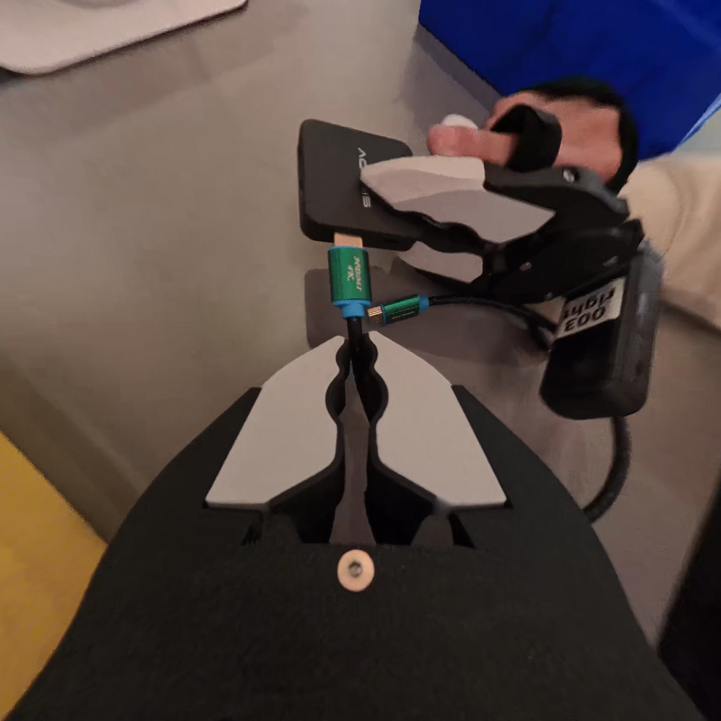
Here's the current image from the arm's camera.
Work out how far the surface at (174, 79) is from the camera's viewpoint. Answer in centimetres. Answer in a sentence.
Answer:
Relative to the camera, the surface at (174, 79) sits at a depth of 25.2 cm.
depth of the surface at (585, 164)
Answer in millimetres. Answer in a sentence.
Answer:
The estimated depth of the surface at (585, 164) from the camera is 152 mm.
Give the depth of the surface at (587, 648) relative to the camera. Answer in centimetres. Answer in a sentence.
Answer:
The camera sees the surface at (587, 648) at a depth of 4.1 cm.
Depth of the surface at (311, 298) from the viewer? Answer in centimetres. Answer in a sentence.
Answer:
In camera coordinates, the surface at (311, 298) has a depth of 21.4 cm.
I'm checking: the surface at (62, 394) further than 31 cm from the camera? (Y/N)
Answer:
N
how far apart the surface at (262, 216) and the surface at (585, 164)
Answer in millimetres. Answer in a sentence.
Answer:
The 3D distance between the surface at (262, 216) and the surface at (585, 164) comes to 201 mm.
